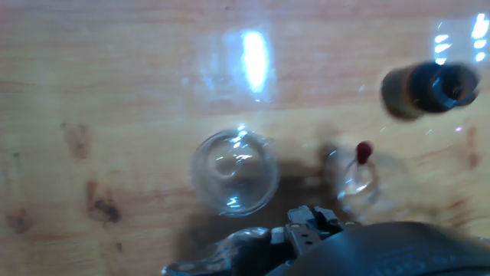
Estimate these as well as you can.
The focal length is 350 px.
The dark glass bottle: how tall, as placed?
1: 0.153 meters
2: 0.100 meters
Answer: 2
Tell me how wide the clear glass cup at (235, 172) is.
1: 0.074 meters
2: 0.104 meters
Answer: 2
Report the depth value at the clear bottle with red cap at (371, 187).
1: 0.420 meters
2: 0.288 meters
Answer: 1
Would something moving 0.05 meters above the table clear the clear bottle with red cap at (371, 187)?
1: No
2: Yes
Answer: 2
